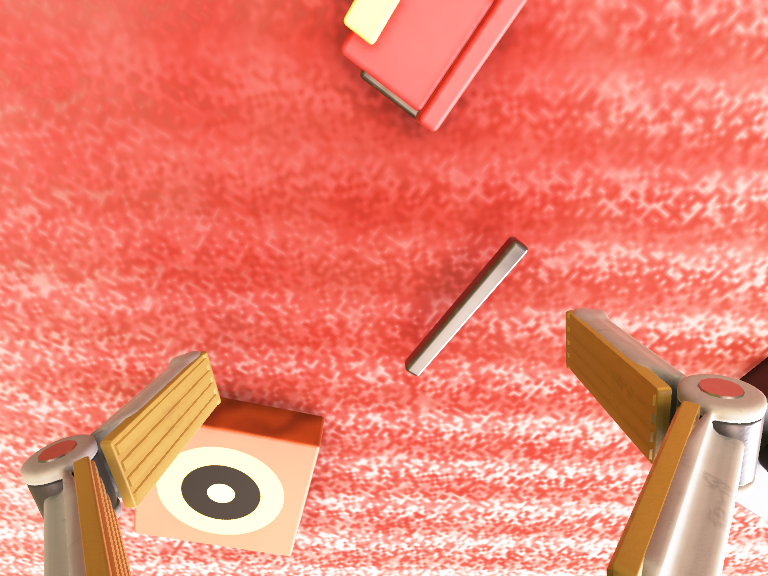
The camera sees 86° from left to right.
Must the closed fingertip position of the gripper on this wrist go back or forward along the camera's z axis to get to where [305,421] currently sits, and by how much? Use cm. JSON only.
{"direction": "forward", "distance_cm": 5.2}

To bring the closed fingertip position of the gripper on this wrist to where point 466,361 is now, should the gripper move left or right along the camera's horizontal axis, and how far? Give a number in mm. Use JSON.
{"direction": "right", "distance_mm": 43}

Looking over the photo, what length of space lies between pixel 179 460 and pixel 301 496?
0.066 metres

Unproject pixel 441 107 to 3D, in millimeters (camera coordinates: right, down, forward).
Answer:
(20, -63, 143)

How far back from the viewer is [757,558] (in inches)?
11.29

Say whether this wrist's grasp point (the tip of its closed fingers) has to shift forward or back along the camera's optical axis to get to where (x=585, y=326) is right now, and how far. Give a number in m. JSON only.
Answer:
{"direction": "back", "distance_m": 0.025}

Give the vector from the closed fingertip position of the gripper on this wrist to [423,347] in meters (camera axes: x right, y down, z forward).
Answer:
(0.017, -0.002, 0.012)

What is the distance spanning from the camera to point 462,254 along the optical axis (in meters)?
0.190

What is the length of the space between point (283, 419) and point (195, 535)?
9.1cm

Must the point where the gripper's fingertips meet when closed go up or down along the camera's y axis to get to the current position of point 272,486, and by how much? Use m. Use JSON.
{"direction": "down", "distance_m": 0.077}

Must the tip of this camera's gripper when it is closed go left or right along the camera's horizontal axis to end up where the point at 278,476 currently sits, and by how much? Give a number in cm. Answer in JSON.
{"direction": "left", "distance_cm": 5.5}

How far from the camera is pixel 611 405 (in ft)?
0.430

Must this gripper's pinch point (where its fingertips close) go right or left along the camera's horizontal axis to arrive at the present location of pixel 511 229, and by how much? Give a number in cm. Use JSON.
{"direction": "right", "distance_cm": 5.7}

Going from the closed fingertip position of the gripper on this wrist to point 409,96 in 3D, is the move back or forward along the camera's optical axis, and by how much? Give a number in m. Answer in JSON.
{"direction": "back", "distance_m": 0.027}

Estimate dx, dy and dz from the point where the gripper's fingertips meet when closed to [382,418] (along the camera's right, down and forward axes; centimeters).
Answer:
(-0.1, 4.4, 5.9)

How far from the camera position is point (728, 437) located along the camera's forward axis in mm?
95

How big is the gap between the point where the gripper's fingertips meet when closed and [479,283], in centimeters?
4.9

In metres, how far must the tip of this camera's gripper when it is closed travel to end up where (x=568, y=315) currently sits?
0.073

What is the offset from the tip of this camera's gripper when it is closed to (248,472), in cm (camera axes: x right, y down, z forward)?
(-7.1, 6.7, 4.5)

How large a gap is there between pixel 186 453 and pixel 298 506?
0.218 feet
